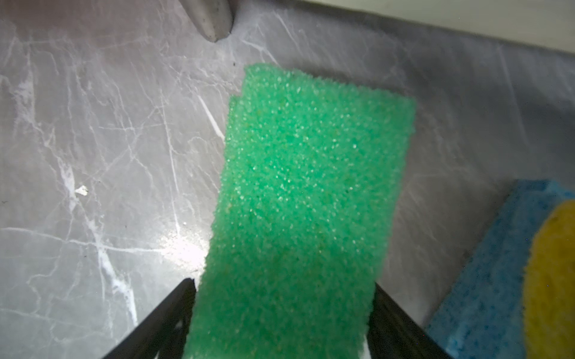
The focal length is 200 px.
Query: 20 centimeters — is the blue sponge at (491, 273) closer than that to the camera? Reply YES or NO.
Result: YES
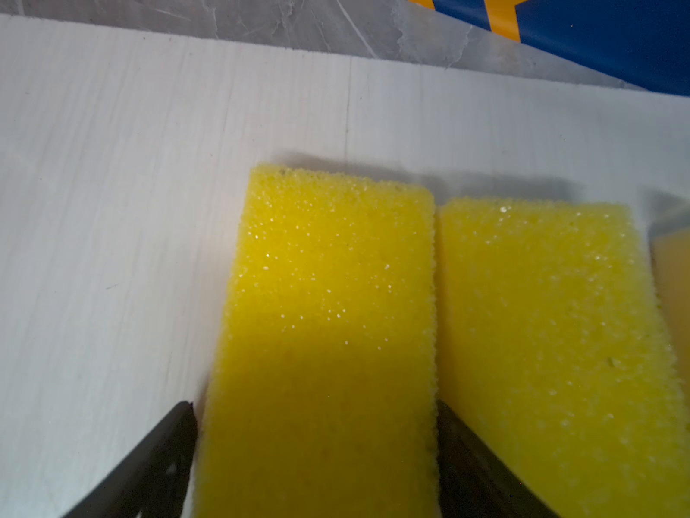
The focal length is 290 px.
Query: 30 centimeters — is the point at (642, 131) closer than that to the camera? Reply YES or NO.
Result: YES
